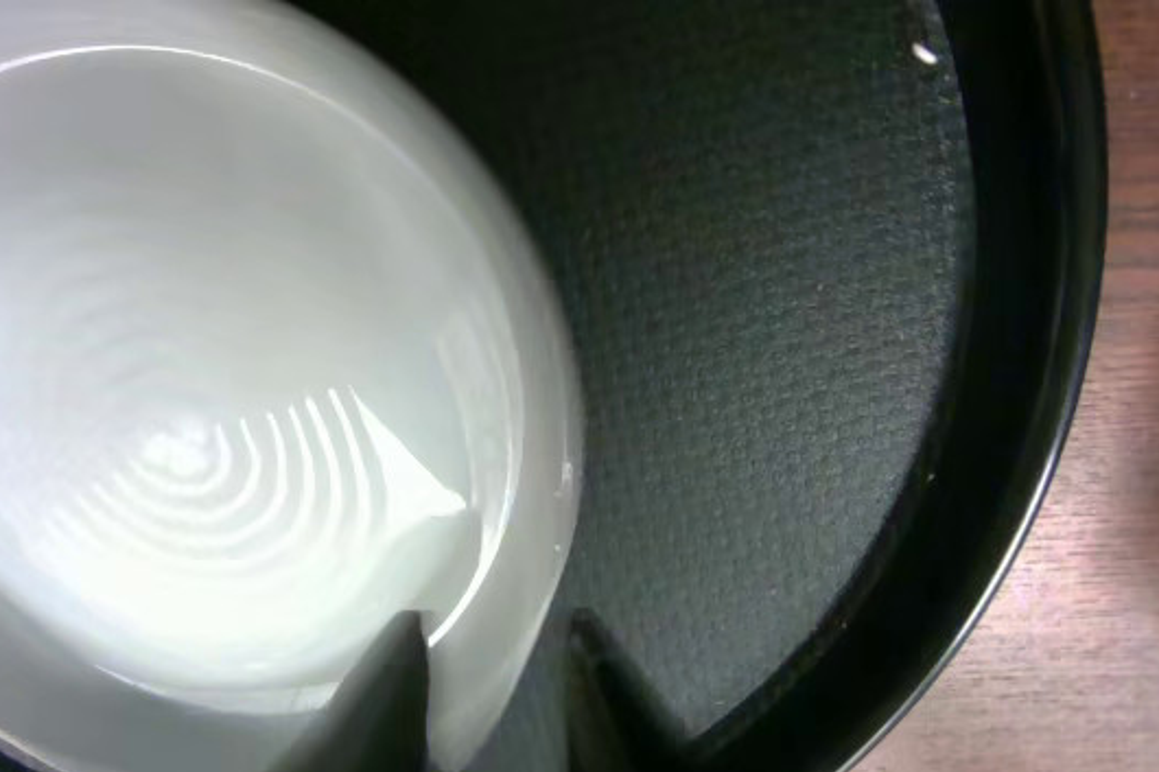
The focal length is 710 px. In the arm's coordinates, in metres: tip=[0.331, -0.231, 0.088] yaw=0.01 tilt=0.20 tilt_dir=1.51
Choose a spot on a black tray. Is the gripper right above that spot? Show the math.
Black tray: pixel (810, 200)
Spot straight below the gripper: (495, 433)
Error right in the image ≈ 0.075 m
Error up in the image ≈ 0.060 m
Image right, in the arm's axes = (cos(yaw), sin(yaw)) = (cos(0.01), sin(0.01)) = (1.000, 0.010)
Image up, in the arm's axes = (-sin(yaw), cos(yaw)) = (-0.010, 1.000)
Move = error right · image right + error up · image up = 0.075 · (1.000, 0.010) + 0.060 · (-0.010, 1.000) = (0.074, 0.061) m
New position = tip + move = (0.331, -0.231) + (0.074, 0.061) = (0.405, -0.170) m
Distance to move = √(0.074² + 0.061²) = 0.096 m
Lined up (within 0.02 m)? 0.096 ≥ 0.02, so no
